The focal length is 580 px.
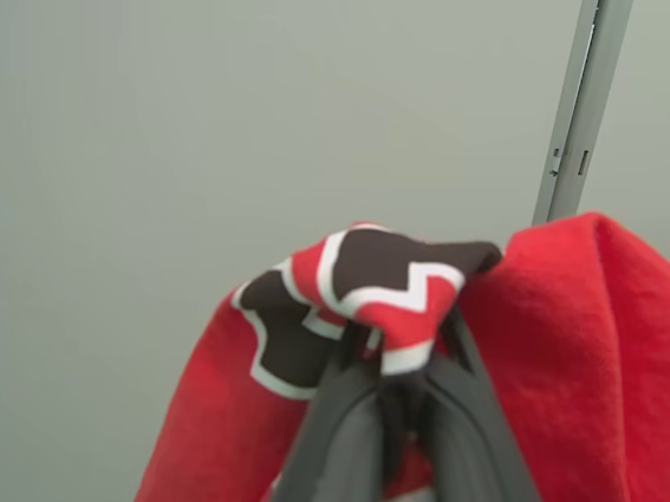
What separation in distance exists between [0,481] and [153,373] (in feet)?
0.567

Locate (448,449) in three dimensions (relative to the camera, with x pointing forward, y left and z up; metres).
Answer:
(0.068, -0.014, -0.024)

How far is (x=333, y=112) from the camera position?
580mm

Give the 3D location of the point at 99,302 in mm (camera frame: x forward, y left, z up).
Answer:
(556, 216, -48)

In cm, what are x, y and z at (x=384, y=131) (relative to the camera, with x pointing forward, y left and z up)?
(61.5, -5.5, 12.8)

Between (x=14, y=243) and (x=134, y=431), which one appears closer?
(x=14, y=243)

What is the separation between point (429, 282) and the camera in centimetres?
8.0

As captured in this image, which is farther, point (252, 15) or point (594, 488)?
point (252, 15)

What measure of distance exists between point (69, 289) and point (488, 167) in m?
0.475

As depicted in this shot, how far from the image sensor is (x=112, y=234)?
1.761 feet

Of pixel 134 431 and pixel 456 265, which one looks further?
pixel 134 431

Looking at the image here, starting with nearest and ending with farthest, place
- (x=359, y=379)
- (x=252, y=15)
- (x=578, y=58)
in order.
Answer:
(x=359, y=379) → (x=252, y=15) → (x=578, y=58)

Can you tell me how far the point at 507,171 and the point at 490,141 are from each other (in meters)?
0.053

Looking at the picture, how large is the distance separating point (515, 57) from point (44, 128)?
19.26 inches

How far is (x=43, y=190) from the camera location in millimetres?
498

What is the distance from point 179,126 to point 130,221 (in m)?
0.096

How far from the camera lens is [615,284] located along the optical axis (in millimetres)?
103

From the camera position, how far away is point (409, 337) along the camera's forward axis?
73 mm

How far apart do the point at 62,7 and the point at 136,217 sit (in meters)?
0.179

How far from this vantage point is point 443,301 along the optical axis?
8.0 cm

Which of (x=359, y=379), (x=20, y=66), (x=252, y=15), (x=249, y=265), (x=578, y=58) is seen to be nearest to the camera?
(x=359, y=379)

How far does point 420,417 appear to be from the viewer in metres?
0.075

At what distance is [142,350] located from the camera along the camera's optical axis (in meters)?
0.593
